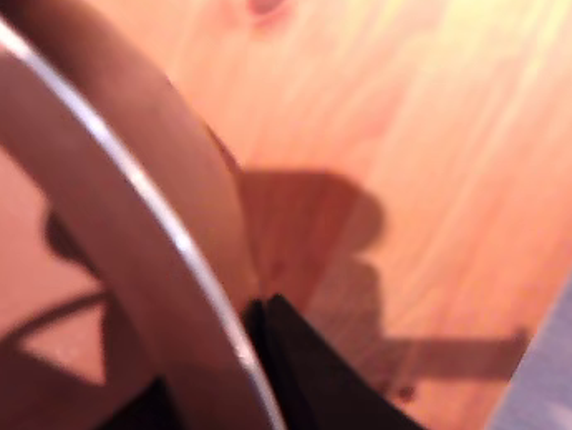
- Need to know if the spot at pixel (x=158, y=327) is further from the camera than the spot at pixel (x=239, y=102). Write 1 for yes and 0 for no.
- 0
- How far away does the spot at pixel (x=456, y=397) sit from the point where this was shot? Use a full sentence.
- From the viewpoint of this photo, the spot at pixel (x=456, y=397) is 33.6 centimeters away.
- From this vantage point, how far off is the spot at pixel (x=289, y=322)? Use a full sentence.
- From the viewpoint of this photo, the spot at pixel (x=289, y=322) is 12.0 centimeters away.
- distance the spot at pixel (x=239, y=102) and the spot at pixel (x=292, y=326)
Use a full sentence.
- The spot at pixel (x=239, y=102) and the spot at pixel (x=292, y=326) are 20.4 centimeters apart.
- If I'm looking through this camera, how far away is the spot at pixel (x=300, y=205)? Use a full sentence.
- The spot at pixel (x=300, y=205) has a depth from the camera of 32.0 centimeters.
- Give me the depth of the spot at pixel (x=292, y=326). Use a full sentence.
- The estimated depth of the spot at pixel (x=292, y=326) from the camera is 11.9 centimeters.
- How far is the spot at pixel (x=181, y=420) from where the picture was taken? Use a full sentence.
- By my estimate, the spot at pixel (x=181, y=420) is 8.7 centimeters from the camera.
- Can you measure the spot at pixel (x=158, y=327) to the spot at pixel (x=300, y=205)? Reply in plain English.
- Straight-line distance, the spot at pixel (x=158, y=327) to the spot at pixel (x=300, y=205): 23.9 centimeters.
